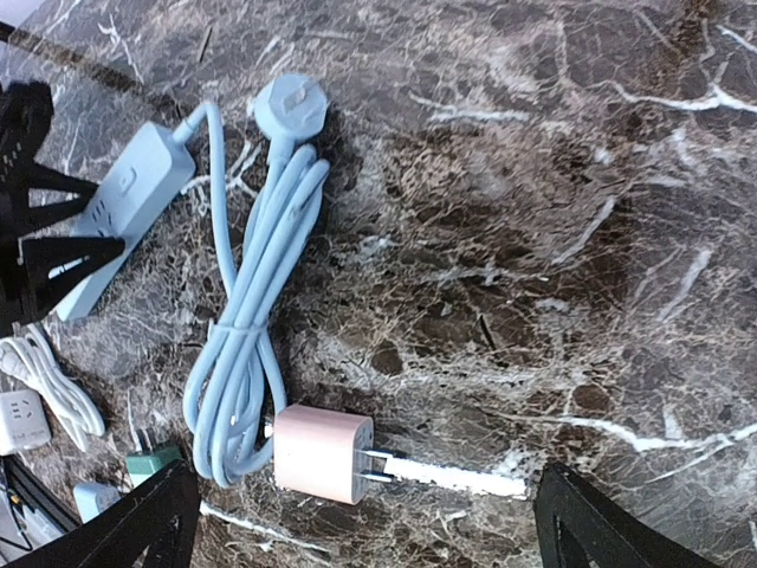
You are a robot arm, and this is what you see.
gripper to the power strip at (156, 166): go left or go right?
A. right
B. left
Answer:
B. left
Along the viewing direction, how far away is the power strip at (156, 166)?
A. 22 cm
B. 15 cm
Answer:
A. 22 cm
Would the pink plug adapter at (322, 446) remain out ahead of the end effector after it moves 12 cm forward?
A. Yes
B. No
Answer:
B. No
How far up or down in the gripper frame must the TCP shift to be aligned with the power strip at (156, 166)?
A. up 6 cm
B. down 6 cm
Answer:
A. up 6 cm
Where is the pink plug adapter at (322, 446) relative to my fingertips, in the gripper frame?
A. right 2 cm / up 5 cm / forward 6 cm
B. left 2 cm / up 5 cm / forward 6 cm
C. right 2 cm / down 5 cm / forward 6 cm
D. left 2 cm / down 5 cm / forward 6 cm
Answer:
D. left 2 cm / down 5 cm / forward 6 cm
